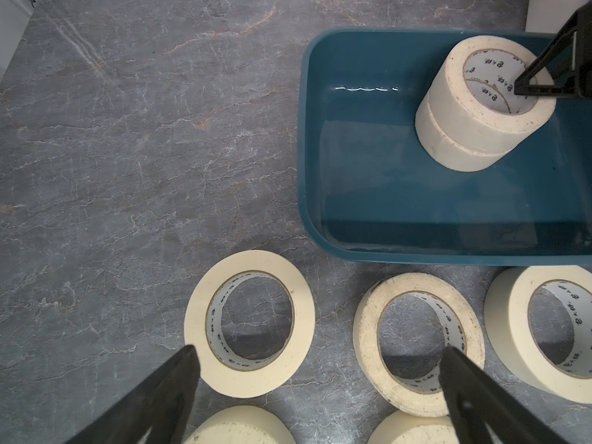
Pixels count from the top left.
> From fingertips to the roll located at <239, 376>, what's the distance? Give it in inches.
About 5.9 in from the roll located at <239, 376>.
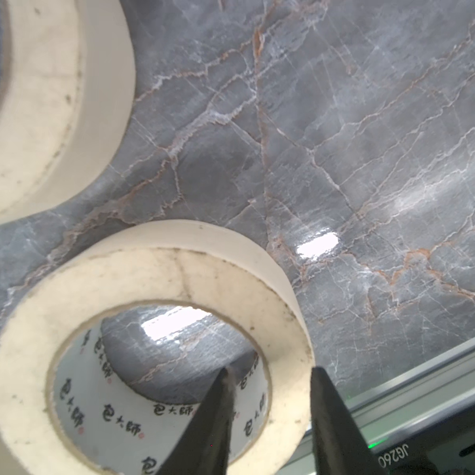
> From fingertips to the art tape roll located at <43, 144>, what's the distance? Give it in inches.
About 3.9 in from the art tape roll located at <43, 144>.
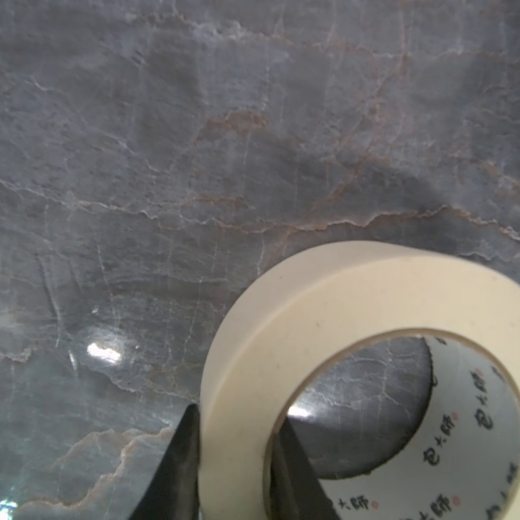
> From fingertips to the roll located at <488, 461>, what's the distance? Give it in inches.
About 3.4 in from the roll located at <488, 461>.
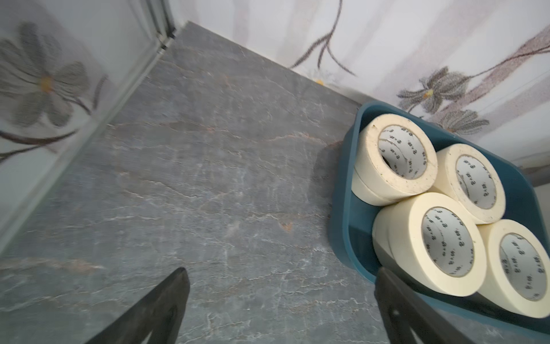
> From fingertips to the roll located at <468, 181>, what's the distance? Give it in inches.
About 14.9 in from the roll located at <468, 181>.
